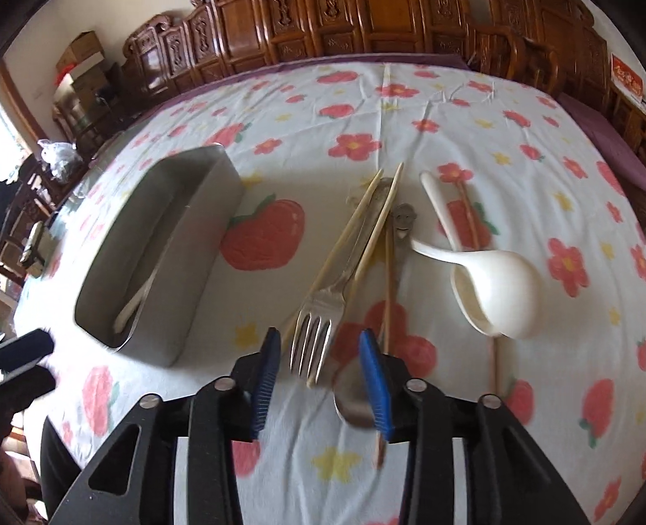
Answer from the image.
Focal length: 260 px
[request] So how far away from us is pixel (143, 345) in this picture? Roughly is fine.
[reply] Approx. 133 millimeters.
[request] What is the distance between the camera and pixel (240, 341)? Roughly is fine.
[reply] Approx. 167 millimeters.
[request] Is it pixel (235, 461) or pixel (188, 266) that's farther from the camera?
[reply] Pixel (188, 266).
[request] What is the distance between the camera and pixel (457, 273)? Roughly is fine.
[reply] Approx. 160 millimeters.
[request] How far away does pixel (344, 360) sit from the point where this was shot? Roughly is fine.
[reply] Approx. 149 millimeters.
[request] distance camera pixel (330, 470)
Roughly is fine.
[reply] Approx. 114 millimeters.
